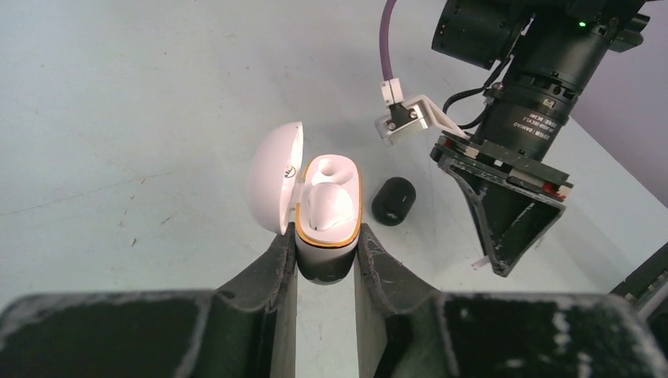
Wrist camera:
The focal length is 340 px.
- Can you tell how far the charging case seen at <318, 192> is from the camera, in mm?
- In this image, the depth of the charging case seen at <318, 192> is roughly 110 millimetres.
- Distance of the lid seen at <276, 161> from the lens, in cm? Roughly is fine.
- The depth of the lid seen at <276, 161> is 11 centimetres.
